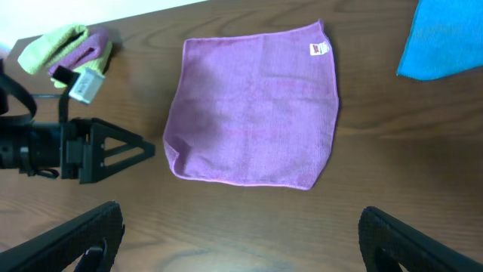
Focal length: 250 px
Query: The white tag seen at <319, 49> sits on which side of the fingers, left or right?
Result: right
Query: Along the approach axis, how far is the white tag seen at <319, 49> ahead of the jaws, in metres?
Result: 0.368
